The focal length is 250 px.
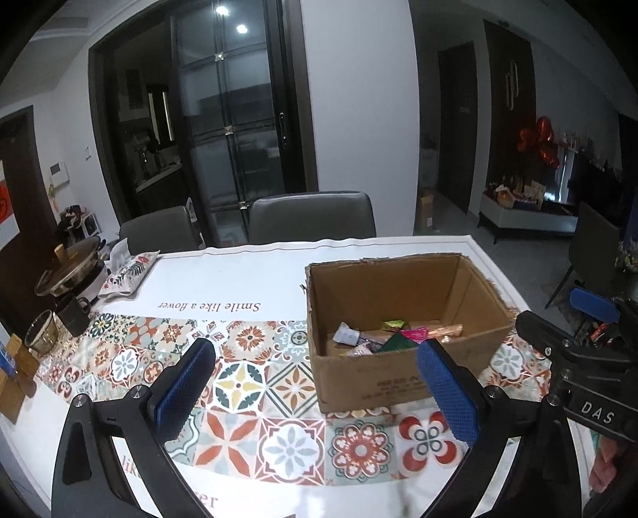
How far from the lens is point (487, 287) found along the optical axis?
0.262 m

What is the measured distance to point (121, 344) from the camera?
1.337 ft

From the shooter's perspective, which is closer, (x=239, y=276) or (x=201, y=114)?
(x=239, y=276)

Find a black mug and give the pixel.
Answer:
(73, 314)

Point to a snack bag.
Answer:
(130, 273)

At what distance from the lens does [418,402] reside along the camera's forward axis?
11.54 inches

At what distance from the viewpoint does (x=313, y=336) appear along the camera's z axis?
23.0 cm

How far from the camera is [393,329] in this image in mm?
384

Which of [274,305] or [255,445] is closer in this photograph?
[255,445]

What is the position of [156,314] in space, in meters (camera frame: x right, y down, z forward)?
(-0.378, 0.103, 0.486)

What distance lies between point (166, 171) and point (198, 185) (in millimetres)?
1173

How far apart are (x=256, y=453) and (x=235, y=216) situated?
155.5cm

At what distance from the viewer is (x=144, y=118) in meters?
1.824

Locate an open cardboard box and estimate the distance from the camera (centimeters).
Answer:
(402, 379), 23.9 centimeters

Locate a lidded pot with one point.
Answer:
(73, 269)

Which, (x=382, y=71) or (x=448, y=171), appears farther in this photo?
(x=448, y=171)

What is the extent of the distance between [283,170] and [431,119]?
2.678m

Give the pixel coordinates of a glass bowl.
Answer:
(42, 331)

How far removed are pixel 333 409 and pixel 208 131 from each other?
61.52 inches

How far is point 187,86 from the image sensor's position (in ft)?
3.366

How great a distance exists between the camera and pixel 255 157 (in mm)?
1346

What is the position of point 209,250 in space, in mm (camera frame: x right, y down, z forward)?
(-326, -62, 699)
